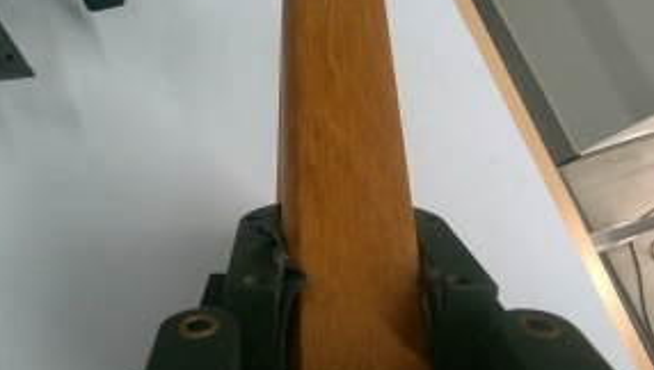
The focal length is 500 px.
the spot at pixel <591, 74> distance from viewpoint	157.8 centimetres
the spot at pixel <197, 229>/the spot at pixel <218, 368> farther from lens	the spot at pixel <197, 229>
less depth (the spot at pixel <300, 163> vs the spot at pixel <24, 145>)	the spot at pixel <300, 163>
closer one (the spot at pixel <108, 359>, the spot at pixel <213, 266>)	the spot at pixel <108, 359>
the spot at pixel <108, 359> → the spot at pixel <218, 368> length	16.5 centimetres
